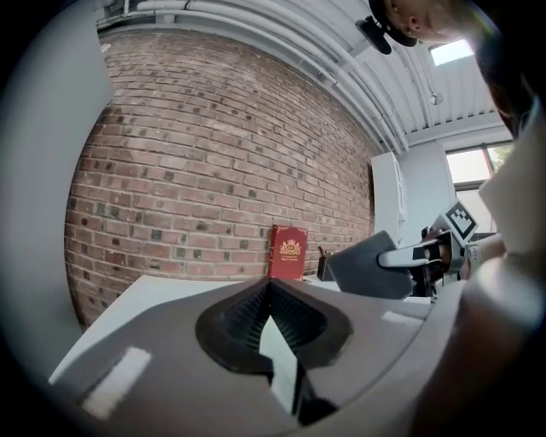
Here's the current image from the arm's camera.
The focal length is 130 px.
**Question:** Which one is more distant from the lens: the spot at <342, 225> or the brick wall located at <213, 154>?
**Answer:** the spot at <342, 225>

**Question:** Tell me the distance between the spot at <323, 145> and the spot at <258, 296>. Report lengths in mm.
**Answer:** 1085 millimeters

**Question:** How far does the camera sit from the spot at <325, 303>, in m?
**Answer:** 0.062 meters

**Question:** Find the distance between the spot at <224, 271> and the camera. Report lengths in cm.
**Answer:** 51.5 centimeters

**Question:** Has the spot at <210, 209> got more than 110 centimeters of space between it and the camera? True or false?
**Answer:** false

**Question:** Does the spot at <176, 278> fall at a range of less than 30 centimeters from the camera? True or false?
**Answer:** false

